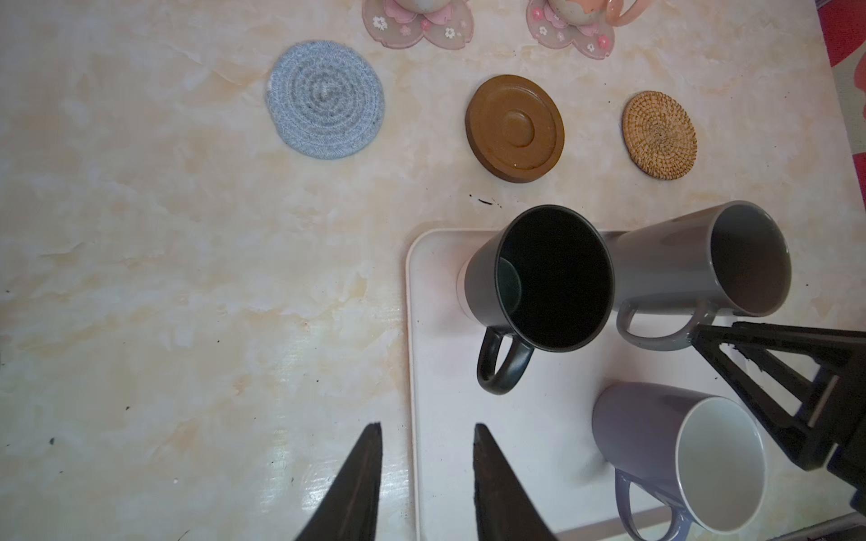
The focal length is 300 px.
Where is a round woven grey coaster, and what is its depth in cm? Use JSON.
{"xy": [326, 98], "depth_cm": 28.0}
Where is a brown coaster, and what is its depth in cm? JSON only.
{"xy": [660, 138], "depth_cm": 36.6}
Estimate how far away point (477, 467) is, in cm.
8.2
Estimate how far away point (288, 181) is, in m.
0.27
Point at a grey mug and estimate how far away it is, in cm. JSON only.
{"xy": [678, 440], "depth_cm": 21.6}
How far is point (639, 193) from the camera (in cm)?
35.5
